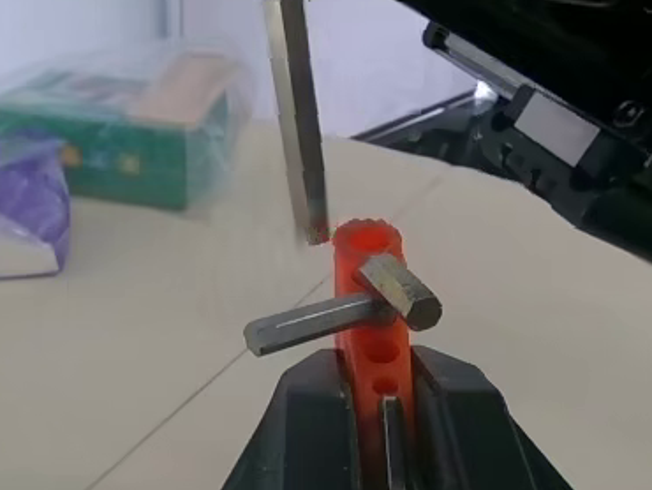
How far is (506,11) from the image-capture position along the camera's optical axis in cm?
9.4

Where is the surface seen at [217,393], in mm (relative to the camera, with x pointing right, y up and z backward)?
(-62, -86, -397)

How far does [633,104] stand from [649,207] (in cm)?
2.2

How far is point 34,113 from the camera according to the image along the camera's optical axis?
0.598 m

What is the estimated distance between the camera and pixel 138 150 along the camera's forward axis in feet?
1.952

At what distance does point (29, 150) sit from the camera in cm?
54.7

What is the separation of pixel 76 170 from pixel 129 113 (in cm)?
6.7

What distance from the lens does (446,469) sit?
0.219ft

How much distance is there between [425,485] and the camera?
72mm

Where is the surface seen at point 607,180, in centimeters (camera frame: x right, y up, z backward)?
(4.6, 1.1, -11.8)

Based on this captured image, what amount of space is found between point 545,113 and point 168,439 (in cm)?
29.7

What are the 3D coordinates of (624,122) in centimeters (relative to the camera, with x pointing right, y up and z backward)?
(4.5, 1.8, -10.8)

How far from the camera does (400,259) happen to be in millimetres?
91

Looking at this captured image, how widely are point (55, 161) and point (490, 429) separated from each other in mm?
553

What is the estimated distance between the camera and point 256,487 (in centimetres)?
6.3

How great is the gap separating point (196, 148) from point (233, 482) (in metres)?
0.545

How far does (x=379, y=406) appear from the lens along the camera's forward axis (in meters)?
0.080
